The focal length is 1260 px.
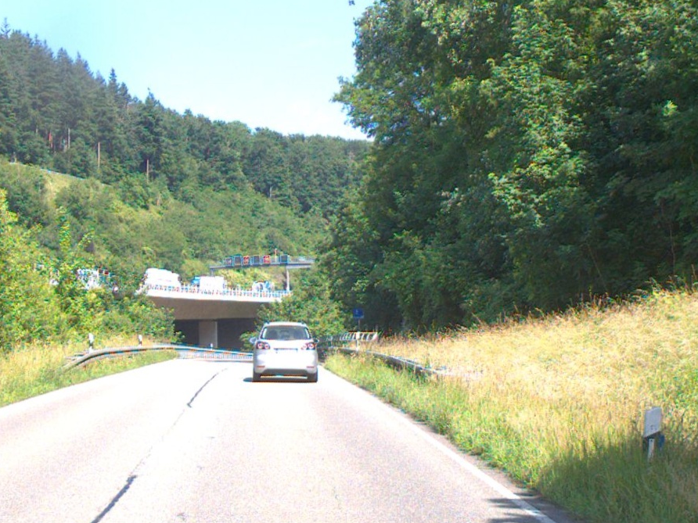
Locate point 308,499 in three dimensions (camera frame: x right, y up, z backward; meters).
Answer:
(-0.35, -1.98, -10.96)

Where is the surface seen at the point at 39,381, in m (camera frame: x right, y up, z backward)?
(-7.00, -2.60, -28.24)

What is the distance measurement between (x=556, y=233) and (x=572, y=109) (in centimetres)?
547

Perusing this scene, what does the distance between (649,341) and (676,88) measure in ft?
40.2

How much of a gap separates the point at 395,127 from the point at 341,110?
12.3 feet

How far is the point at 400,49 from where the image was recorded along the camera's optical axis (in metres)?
52.0

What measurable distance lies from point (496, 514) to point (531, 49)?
2902cm

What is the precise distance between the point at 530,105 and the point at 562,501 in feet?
89.6

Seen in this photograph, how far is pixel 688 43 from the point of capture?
29456mm

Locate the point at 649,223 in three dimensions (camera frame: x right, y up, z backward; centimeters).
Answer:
(851, 100, -3634)

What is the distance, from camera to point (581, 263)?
35101 mm

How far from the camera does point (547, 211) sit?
3635cm

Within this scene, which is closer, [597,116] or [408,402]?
[408,402]

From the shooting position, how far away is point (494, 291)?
45.0 metres

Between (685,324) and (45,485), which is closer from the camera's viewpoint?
(45,485)

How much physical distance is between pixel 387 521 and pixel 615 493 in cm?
176

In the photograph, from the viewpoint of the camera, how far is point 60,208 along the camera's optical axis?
204 ft

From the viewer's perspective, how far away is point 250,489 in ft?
37.8

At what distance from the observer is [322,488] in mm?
11672

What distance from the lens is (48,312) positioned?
154ft

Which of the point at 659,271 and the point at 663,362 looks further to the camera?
the point at 659,271

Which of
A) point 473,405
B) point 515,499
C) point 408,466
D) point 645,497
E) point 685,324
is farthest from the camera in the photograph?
point 685,324

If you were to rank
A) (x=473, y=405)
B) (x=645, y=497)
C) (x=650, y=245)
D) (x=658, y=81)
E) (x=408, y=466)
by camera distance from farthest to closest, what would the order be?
(x=650, y=245)
(x=658, y=81)
(x=473, y=405)
(x=408, y=466)
(x=645, y=497)
